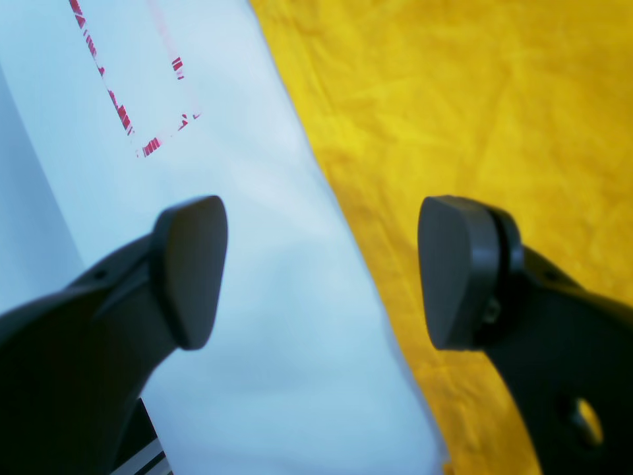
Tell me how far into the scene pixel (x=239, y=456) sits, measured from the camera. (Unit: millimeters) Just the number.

313

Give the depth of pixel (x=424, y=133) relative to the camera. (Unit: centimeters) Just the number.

18.4

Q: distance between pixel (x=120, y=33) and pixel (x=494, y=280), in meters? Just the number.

0.333

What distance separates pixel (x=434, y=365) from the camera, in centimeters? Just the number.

20.3

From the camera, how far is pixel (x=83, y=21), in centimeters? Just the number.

30.9

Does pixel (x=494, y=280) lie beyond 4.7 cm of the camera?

Yes.

